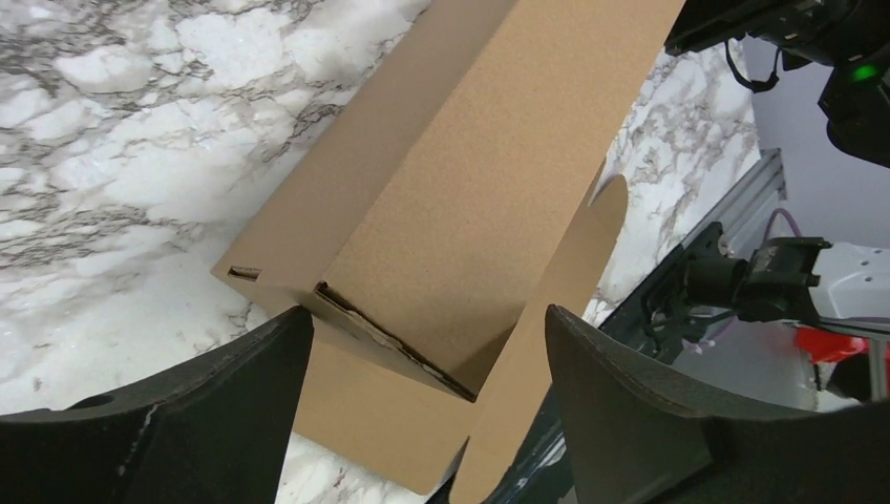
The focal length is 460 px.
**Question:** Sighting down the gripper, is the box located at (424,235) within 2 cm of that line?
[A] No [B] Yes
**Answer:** [A] No

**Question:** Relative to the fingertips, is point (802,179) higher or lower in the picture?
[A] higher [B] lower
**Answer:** [A] higher

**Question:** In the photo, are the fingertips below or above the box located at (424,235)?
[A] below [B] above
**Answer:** [A] below

